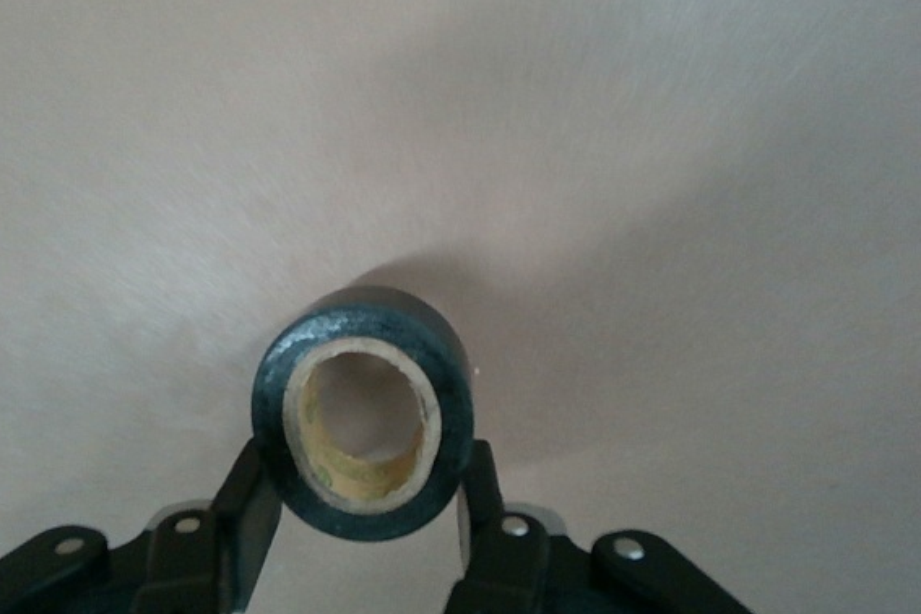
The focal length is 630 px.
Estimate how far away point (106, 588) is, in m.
0.11
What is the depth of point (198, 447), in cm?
18.0
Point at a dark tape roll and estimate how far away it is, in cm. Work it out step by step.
Pixel: (356, 499)
Edges: (252, 414), (471, 414)
Apparent size = 471 - 252 = 219 px
Physical size: about 4.9 cm
Depth = focal length * physical size / apparent size = 630 * 4.9 / 219 = 14.1 cm
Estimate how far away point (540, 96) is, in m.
0.16
